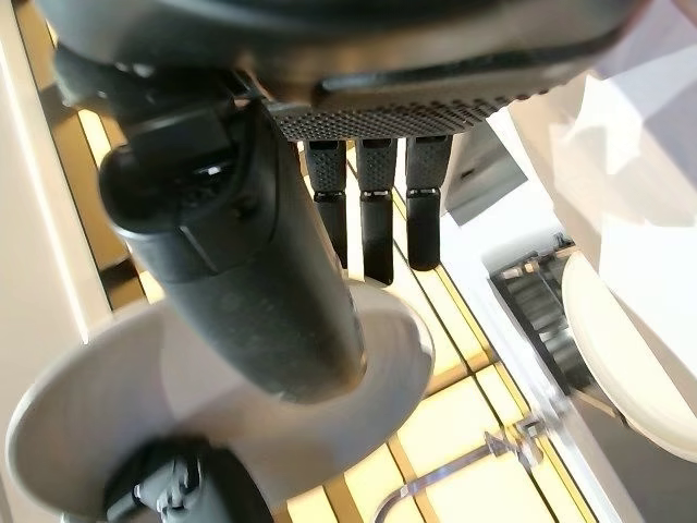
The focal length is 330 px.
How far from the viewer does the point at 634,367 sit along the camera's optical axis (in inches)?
13.48

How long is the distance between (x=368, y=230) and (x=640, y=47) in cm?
12.1

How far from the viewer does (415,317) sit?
0.534 ft

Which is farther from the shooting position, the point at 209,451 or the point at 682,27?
the point at 209,451

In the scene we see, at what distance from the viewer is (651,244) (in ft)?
0.47

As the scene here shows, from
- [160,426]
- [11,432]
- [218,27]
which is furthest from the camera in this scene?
[160,426]

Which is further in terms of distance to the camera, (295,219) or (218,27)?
(295,219)

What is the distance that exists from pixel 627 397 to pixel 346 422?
1.093 ft

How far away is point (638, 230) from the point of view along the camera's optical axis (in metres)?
0.15

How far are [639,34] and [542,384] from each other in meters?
0.53

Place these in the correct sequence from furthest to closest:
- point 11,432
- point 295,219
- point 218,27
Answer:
point 11,432, point 295,219, point 218,27

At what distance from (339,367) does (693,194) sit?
0.455 ft

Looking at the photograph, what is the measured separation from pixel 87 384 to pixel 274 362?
9.1cm

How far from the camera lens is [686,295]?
14.2cm

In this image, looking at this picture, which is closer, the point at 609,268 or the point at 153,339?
the point at 153,339

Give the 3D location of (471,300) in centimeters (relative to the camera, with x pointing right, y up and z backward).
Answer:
(21.9, -5.0, -58.6)

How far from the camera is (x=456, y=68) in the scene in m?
0.05

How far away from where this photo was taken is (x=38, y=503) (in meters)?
0.13

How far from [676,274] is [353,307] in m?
0.15

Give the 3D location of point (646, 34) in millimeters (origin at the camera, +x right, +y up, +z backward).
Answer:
(110, 88, -118)

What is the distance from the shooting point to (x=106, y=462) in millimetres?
158

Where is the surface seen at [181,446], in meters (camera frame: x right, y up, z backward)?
(-0.088, -0.092, -0.173)

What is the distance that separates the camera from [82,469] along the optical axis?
0.487 ft
